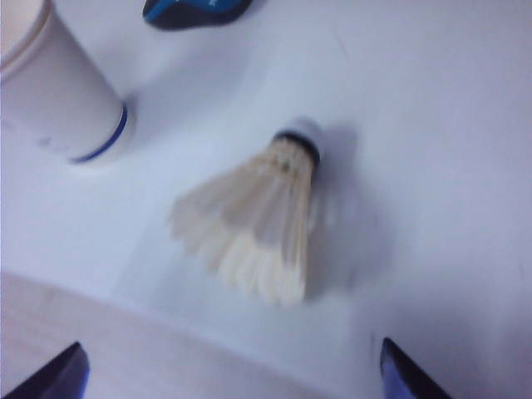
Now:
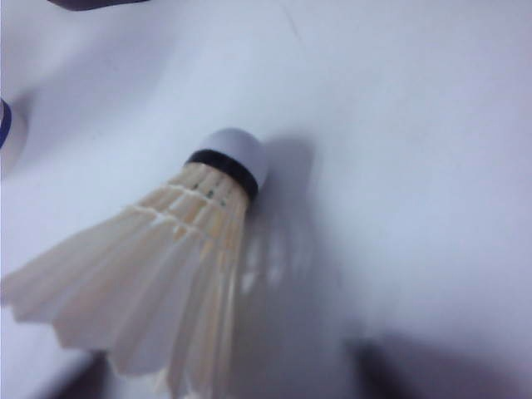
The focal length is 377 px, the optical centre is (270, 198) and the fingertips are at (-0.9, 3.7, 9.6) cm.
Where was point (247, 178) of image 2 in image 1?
[313, 149]
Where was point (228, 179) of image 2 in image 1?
[301, 149]
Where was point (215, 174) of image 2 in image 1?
[294, 145]
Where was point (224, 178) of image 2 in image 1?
[299, 148]
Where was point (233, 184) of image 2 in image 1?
[305, 153]
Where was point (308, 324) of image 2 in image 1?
[355, 248]
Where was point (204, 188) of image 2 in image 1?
[287, 153]
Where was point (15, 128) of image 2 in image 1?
[128, 121]
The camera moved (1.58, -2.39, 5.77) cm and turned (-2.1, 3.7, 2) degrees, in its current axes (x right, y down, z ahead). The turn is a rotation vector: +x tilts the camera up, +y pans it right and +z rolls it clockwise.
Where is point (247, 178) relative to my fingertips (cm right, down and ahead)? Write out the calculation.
Match in image 1: (313, 149)
Lens distortion: small
Without the rotation = (313, 149) rotated by (2.1, -3.7, -2) degrees = (287, 134)
Shift in y = 134 − 178 = -44 px
Pixels from centre = 134 − 198 = -64 px
Depth = (focal length × move down − pixels from centre × move ahead) / shift = (377 × (-2.39) − (-64) × 5.77) / (-44) = (-901.03 − (-369.28)) / (-44) = -531.75 / (-44) = 12.1 cm
Right of the camera = (x − centre x) × depth / focal length = (247 − 270) × 12.1 / 377 = -0.7 cm
Down from the camera = (y − centre y) × depth / focal length = (178 − 198) × 12.1 / 377 = -0.6 cm
From the fingertips = (right, down, depth) − fingertips = (-0.7, -0.6, 12.1) − (-0.9, 3.7, 9.6) = (0.2, -4.3, 2.5) cm
If I closed now, would that point be between the fingertips? no
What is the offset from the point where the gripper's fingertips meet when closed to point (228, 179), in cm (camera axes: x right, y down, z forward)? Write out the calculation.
Match in image 1: (301, 149)
Lens distortion: small
Without the rotation = (301, 149) rotated by (2.1, -3.7, -2) degrees = (275, 134)
Shift in x = 275 − 228 = 47 px
Pixels from centre = 275 − 270 = 5 px
Depth = (focal length × move right − pixels from centre × move ahead) / shift = (377 × 1.58 − 5 × 5.77) / 47 = (595.66 − 28.85) / 47 = 566.81 / 47 = 12.1 cm
Right of the camera = (x − centre x) × depth / focal length = (228 − 270) × 12.1 / 377 = -1.3 cm
Down from the camera = (y − centre y) × depth / focal length = (179 − 198) × 12.1 / 377 = -0.6 cm
From the fingertips = (right, down, depth) − fingertips = (-1.3, -0.6, 12.1) − (-0.9, 3.7, 9.6) = (-0.4, -4.3, 2.5) cm
If I closed now, would that point be between the fingertips? no
